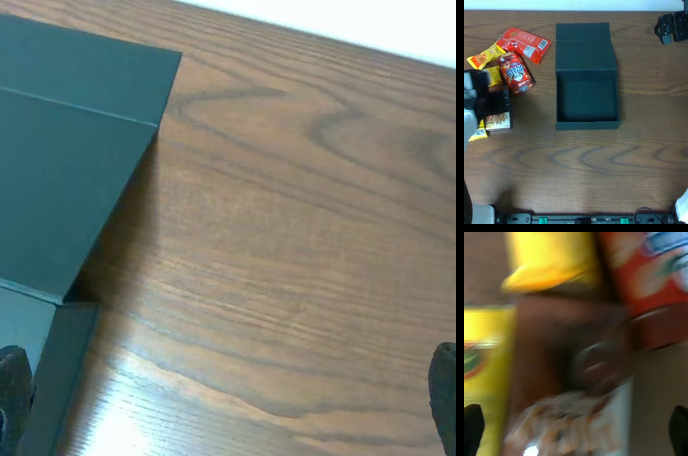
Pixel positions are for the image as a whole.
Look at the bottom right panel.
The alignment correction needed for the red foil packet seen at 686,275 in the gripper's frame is 0.07 m to the right and 0.06 m up.
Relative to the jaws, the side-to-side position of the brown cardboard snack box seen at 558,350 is 0.01 m to the left.
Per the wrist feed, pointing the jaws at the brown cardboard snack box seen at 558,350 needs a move up.
